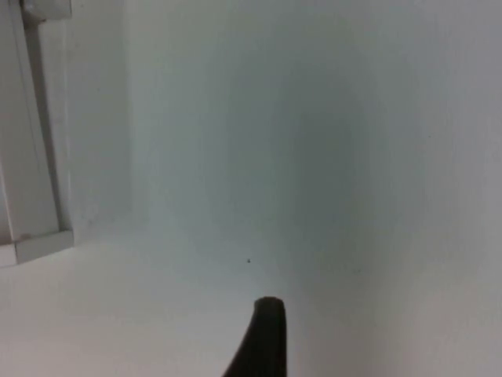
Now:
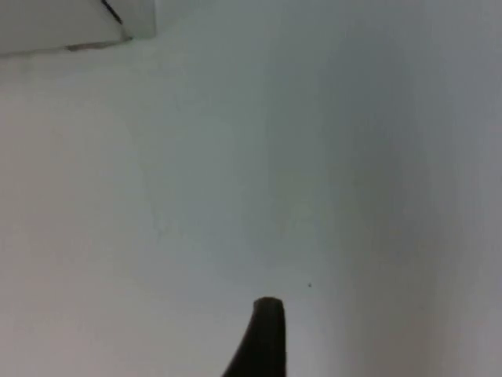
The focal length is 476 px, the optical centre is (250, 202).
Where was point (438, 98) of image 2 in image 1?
[362, 62]
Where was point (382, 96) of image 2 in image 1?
[308, 63]
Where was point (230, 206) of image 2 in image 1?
[163, 189]
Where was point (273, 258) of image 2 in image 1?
[211, 238]
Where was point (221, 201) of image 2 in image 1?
[153, 184]
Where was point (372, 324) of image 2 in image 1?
[314, 294]
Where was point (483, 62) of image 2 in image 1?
[405, 22]
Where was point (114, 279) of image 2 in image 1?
[47, 276]
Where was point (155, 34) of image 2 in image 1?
[66, 13]
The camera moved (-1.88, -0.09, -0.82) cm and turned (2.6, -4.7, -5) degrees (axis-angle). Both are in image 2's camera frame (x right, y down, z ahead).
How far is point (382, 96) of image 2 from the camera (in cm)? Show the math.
In image 1: (308, 63)
Lens distortion: small
Without the rotation = (308, 63) rotated by (-2.6, 4.7, 5) degrees = (358, 92)
Shift in x = 358 - 382 = -24 px
Pixels from centre = 358 - 250 = 108 px
Depth = (focal length * move right - pixels from centre * move ahead) / shift = (476 * (-1.88) - 108 * (-0.82)) / (-24) = (-894.88 - (-88.56)) / (-24) = -806.32 / (-24) = 33.6 cm
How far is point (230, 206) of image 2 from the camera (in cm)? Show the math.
In image 1: (163, 189)
Lens distortion: small
Without the rotation = (163, 189) rotated by (-2.6, 4.7, 5) degrees = (203, 205)
Shift in x = 203 - 230 = -27 px
Pixels from centre = 203 - 250 = -47 px
Depth = (focal length * move right - pixels from centre * move ahead) / shift = (476 * (-1.88) - (-47) * (-0.82)) / (-27) = (-894.88 - 38.54) / (-27) = -933.42 / (-27) = 34.6 cm
